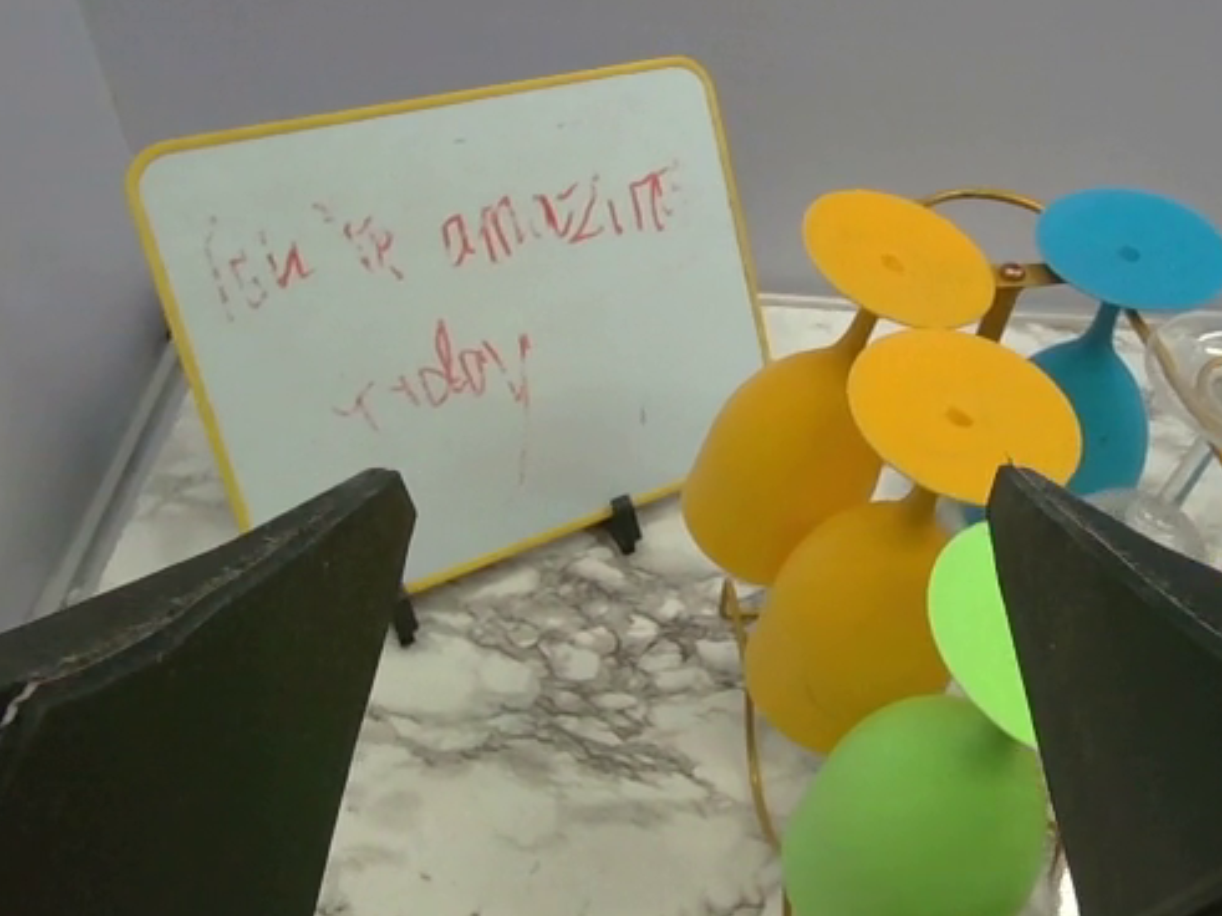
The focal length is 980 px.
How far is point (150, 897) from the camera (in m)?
0.083
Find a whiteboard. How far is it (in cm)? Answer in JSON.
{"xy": [479, 292], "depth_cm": 58.7}
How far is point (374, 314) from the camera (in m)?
0.559
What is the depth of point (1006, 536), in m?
0.142
